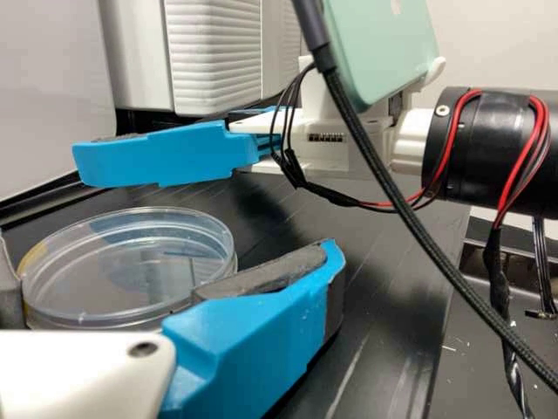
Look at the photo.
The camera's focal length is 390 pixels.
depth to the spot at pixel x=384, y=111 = 18.7 centimetres.
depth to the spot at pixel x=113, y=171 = 21.7 centimetres.
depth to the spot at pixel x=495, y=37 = 56.0 centimetres.
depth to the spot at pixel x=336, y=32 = 11.9 centimetres.
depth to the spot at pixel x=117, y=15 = 32.3 centimetres.
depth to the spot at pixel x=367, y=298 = 17.3 centimetres.
